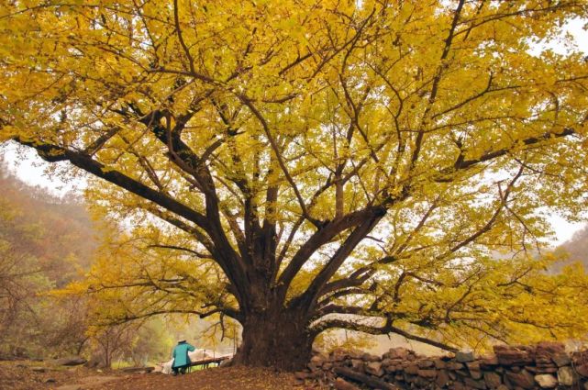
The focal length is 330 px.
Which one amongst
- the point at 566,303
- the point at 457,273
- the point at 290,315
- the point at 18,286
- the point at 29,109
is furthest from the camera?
the point at 18,286

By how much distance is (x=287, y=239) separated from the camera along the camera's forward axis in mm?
7367

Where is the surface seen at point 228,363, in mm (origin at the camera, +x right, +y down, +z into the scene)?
(-1346, 3489, 6812)

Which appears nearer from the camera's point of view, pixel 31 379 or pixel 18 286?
pixel 31 379

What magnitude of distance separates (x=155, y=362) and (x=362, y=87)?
27.0 m

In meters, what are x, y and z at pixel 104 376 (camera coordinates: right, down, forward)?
(-4.47, 4.28, 7.77)

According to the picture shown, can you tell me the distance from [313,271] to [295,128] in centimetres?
410

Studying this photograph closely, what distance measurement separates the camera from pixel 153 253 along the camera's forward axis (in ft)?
26.8

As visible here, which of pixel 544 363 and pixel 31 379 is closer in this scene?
pixel 544 363

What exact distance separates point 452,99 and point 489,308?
8.64 ft

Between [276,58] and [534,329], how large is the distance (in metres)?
5.07

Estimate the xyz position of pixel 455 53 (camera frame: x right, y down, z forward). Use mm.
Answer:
(1602, -1402, 3270)

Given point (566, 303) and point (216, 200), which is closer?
point (566, 303)

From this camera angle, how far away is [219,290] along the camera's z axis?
7.54m

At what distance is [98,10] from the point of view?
2549 mm

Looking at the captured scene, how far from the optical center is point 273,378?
5555 mm

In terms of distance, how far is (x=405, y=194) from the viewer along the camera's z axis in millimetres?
4738

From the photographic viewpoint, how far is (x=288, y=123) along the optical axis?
4.71 m

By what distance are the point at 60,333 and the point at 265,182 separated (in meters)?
10.2

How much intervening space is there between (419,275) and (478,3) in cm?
405

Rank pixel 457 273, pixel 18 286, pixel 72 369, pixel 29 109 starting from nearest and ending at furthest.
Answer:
pixel 29 109 < pixel 457 273 < pixel 72 369 < pixel 18 286

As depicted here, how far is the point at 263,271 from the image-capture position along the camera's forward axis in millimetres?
6770

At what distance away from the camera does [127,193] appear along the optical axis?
6906 mm
